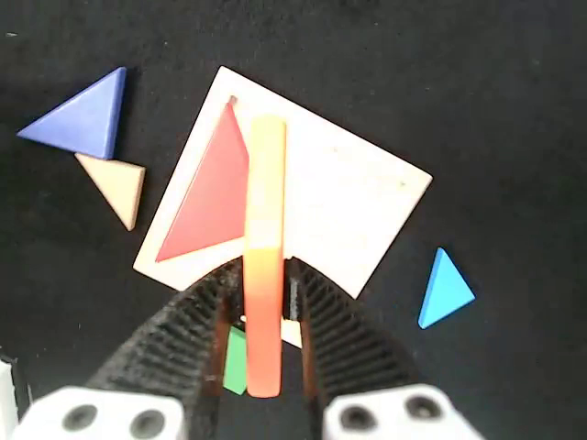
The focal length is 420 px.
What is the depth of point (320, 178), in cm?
22.9
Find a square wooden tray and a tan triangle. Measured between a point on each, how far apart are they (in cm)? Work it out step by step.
Square wooden tray: pixel (367, 203), depth: about 23.1 cm
Tan triangle: pixel (117, 186), depth: about 22.6 cm
Gap in the image plane: about 13.6 cm
Depth gap = 23.1 - 22.6 = 0.5 cm
Distance = sqrt(gap in the image plane^2 + depth gap^2) = sqrt(13.6^2 + 0.5^2) = 13.6 cm
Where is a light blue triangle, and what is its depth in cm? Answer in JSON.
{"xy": [447, 289], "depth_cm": 23.6}
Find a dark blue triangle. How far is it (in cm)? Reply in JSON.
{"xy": [83, 120], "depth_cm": 21.6}
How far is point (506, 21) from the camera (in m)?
0.209
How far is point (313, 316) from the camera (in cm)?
10.3
